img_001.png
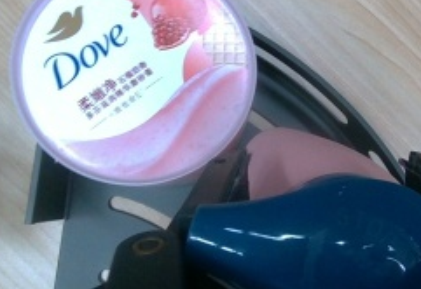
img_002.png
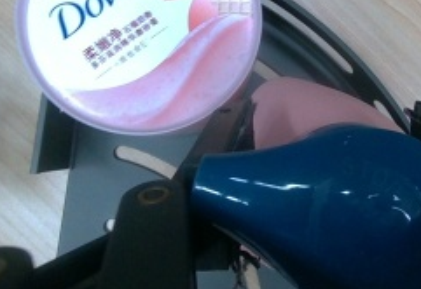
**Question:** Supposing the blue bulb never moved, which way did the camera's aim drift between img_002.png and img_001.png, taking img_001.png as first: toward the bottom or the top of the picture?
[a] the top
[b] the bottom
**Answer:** [b] the bottom

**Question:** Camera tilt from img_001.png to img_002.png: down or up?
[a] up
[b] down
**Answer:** [b] down

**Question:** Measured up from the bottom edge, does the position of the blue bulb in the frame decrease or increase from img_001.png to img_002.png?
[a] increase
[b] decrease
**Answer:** [a] increase

